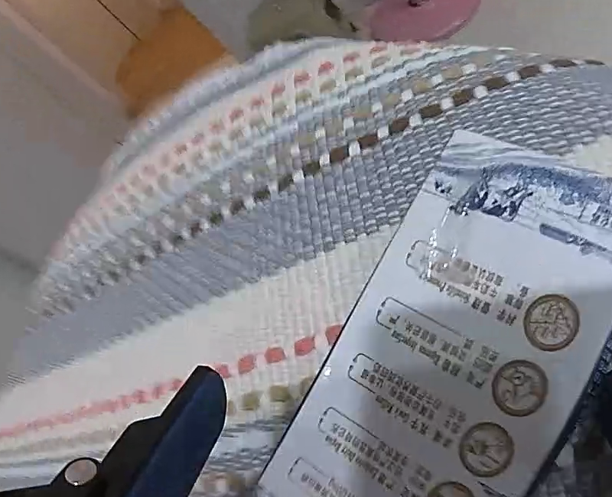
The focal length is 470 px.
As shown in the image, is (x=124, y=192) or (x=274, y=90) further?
(x=124, y=192)

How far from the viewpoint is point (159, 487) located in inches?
3.22

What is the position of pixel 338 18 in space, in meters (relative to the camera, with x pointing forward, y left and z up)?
(1.320, -0.070, 0.698)

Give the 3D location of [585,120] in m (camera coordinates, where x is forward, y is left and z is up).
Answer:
(0.128, -0.088, 0.042)

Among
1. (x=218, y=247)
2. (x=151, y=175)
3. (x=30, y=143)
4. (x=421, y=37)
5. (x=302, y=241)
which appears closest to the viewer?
(x=302, y=241)

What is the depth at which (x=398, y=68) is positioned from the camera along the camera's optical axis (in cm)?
18.4

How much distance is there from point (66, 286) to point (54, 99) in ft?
6.243

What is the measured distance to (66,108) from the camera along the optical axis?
1827 millimetres

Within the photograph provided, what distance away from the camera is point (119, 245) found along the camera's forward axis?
0.250 meters

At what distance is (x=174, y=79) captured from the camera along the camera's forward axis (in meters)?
2.150

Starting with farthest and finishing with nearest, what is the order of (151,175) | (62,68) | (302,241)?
(62,68) > (151,175) > (302,241)

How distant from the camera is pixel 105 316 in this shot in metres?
0.234

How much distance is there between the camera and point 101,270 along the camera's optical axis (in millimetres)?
254

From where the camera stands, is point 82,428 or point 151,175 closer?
point 82,428

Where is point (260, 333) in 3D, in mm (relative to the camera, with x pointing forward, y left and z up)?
(169, 17, -30)

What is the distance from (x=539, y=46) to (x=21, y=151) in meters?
1.766

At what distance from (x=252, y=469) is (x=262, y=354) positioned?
41mm

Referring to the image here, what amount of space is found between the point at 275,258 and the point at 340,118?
0.208ft

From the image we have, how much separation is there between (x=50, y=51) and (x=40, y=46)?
6.3 cm

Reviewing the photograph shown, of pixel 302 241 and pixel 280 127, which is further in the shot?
pixel 280 127

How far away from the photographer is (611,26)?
92.5 centimetres

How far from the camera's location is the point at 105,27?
2568mm

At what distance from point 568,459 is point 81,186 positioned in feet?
6.475
